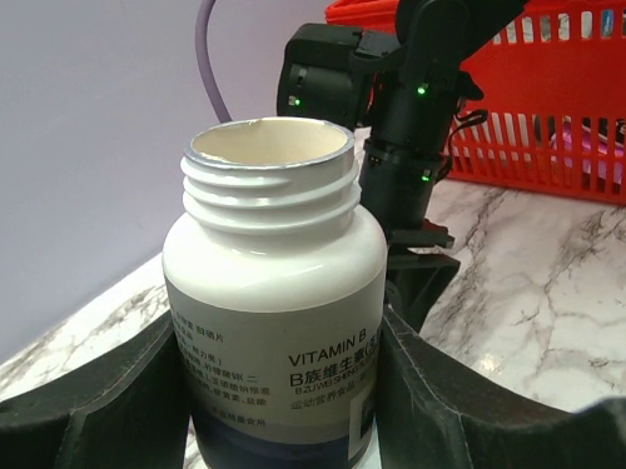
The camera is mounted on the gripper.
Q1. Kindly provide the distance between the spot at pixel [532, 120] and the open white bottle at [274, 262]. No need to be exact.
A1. 49 centimetres

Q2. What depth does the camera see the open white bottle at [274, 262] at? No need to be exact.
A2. 9 centimetres

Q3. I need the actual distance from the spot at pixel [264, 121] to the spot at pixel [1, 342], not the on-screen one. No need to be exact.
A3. 71 centimetres

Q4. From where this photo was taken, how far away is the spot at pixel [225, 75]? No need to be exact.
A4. 75 centimetres

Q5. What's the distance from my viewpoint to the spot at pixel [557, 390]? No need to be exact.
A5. 38 centimetres

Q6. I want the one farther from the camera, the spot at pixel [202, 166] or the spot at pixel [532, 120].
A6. the spot at pixel [532, 120]

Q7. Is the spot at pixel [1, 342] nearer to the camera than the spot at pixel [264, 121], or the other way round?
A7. the spot at pixel [264, 121]

